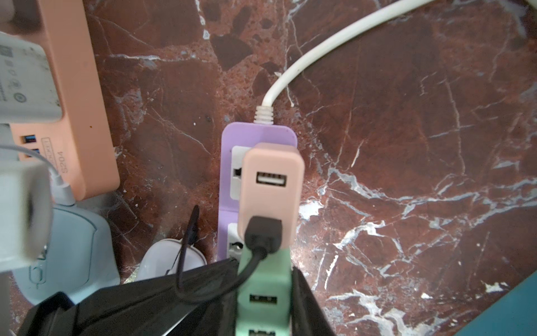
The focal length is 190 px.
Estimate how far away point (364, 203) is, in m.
0.150
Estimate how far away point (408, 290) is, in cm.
15.8
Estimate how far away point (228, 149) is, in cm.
12.2
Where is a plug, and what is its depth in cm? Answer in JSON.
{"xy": [263, 232], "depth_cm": 7.2}
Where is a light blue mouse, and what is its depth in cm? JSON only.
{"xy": [69, 247], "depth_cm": 13.0}
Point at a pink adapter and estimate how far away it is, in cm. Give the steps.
Location: (270, 189)
Endpoints: (240, 191), (300, 198)
Size in the image = √((300 - 240)² + (198 - 191)²) = 60 px
Real size ≈ 2.5 cm
Depth = focal length · real size / size in the image = 190 · 2.5 / 60 = 7.9 cm
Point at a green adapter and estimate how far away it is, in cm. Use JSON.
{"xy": [264, 285], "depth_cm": 7.7}
